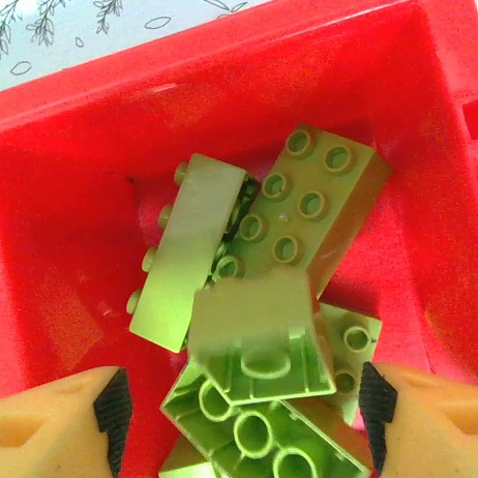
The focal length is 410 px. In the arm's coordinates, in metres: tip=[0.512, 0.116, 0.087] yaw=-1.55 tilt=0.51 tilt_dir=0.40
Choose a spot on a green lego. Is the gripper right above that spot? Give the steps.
Green lego: pixel (323, 185)
Spot straight below the gripper: (254, 367)
Offset right in the image ≈ 0.019 m
Offset up in the image ≈ 0.051 m
Image right, in the arm's axes = (cos(yaw), sin(yaw)) = (cos(-1.55), sin(-1.55)) = (0.021, -1.000)
Image up, in the arm's axes = (-sin(yaw), cos(yaw)) = (1.000, 0.021)
Move = offset right · image right + offset up · image up = 0.019 · (0.021, -1.000) + 0.051 · (1.000, 0.021) = (0.051, -0.018) m
Goal = tip + move = (0.512, 0.116) + (0.051, -0.018) = (0.563, 0.098) m
Length of the move = √(0.051² + (-0.018)²) = 0.054 m
Lined up (within 0.02 m)? 0.054 ≥ 0.02, so no
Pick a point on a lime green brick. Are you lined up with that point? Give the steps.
Lime green brick: pixel (217, 188)
Spot straight below the gripper: (254, 367)
Offset right in the image ≈ -0.014 m
Offset up in the image ≈ 0.050 m
Image right, in the arm's axes = (cos(yaw), sin(yaw)) = (cos(-1.55), sin(-1.55)) = (0.021, -1.000)
Image up, in the arm's axes = (-sin(yaw), cos(yaw)) = (1.000, 0.021)
Move = offset right · image right + offset up · image up = -0.014 · (0.021, -1.000) + 0.050 · (1.000, 0.021) = (0.050, 0.015) m
Goal = tip + move = (0.512, 0.116) + (0.050, 0.015) = (0.562, 0.131) m
Length of the move = √(0.050² + 0.015²) = 0.052 m
Lined up (within 0.02 m)? 0.052 ≥ 0.02, so no
